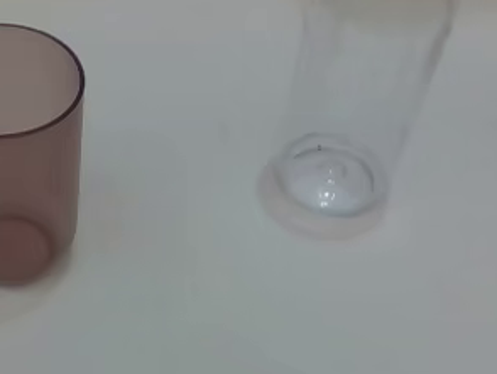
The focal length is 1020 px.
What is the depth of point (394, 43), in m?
0.44
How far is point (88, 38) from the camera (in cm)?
60.0
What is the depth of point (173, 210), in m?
0.51
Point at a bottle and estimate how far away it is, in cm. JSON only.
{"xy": [362, 73], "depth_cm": 46.0}
